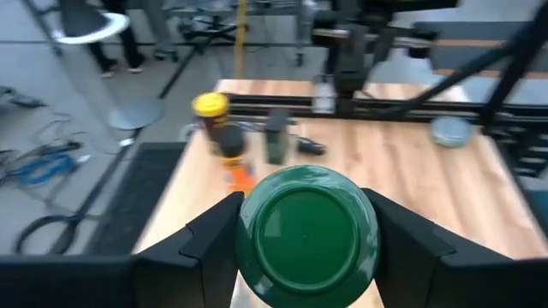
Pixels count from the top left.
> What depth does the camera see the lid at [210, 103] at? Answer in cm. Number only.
44.2
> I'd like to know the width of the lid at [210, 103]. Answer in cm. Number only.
5.4
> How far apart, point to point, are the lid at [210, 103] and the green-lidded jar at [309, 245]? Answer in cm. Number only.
39.6
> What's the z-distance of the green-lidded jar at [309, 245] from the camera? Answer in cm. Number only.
7.8
